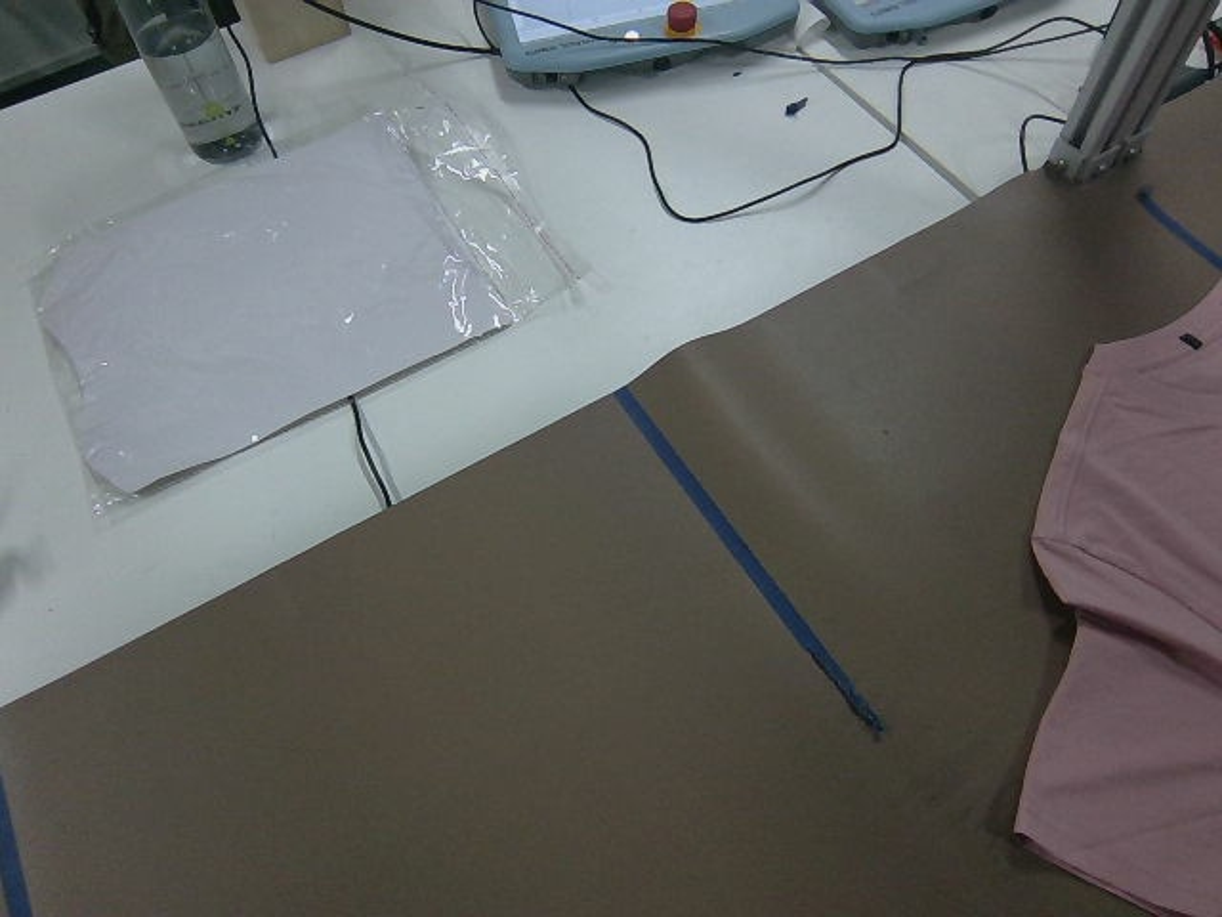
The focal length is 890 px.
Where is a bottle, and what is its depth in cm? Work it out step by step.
Location: (176, 33)
Endpoints: (158, 89), (229, 55)
Apparent span = sqrt((229 - 158)^2 + (89 - 55)^2) = 79 px
Physical span: about 6.8 cm
Distance = focal length * physical span / apparent span = 890 * 6.8 / 79 = 76.6 cm
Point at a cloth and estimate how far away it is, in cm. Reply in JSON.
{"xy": [1121, 791], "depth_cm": 42.9}
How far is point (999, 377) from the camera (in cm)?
55.9
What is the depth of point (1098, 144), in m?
0.611
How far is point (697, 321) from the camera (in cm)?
72.3
